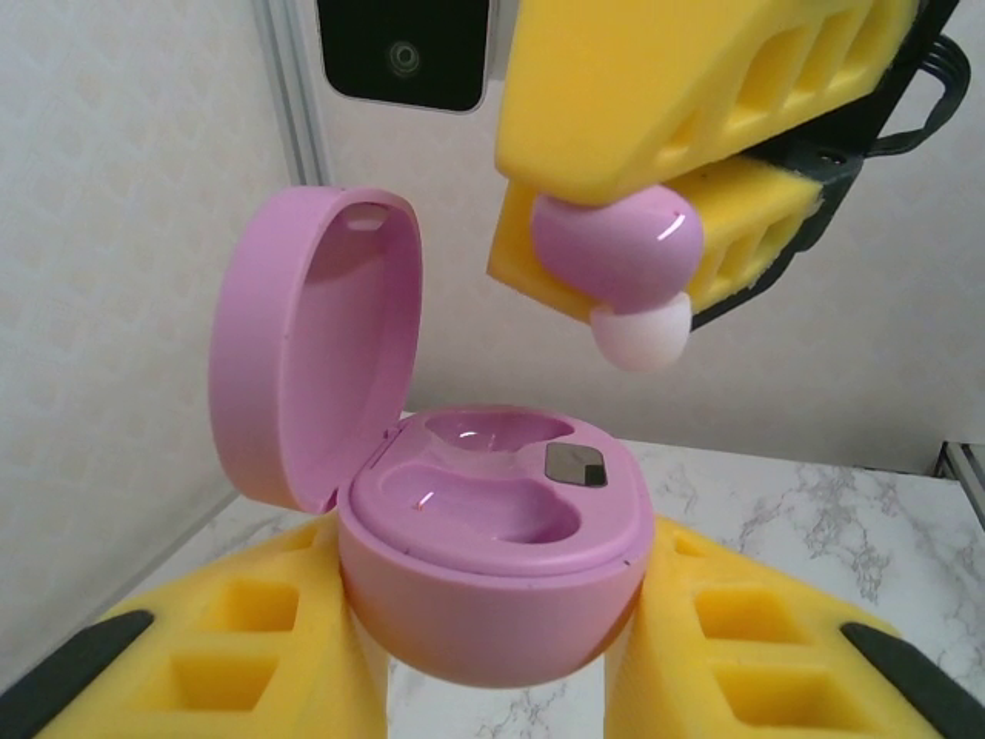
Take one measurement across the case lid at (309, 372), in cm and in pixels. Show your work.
Physical size ≈ 3.6 cm
Opposite edges: (290, 507), (335, 190)
Size in the image = √((335 − 290)² + (507 − 190)²) = 320 px
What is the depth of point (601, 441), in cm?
9.4
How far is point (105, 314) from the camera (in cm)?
51.9
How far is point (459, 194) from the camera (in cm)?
70.3
